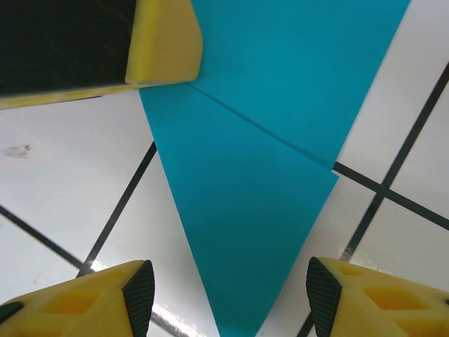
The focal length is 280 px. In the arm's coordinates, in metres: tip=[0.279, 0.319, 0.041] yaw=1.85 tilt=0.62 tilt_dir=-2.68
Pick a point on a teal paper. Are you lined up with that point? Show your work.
Teal paper: at (250, 196)
Spot straight below the gripper: (238, 258)
Error right in the picture ≈ 0.006 m
Error up in the picture ≈ 0.027 m
Picture right, in the arm's axes = (cos(yaw), sin(yaw)) = (cos(1.85), sin(1.85)) = (-0.276, 0.961)
Picture up, in the arm's axes = (-sin(yaw), cos(yaw)) = (-0.961, -0.276)
Move = error right · picture right + error up · picture up = 0.006 · (-0.276, 0.961) + 0.027 · (-0.961, -0.276) = (-0.028, -0.002) m
Goal = tip + move = (0.279, 0.319) + (-0.028, -0.002) = (0.251, 0.317) m
Distance to move = √((-0.028)² + (-0.002)²) = 0.028 m
Lined up (within 0.02 m)? 0.028 ≥ 0.02, so no
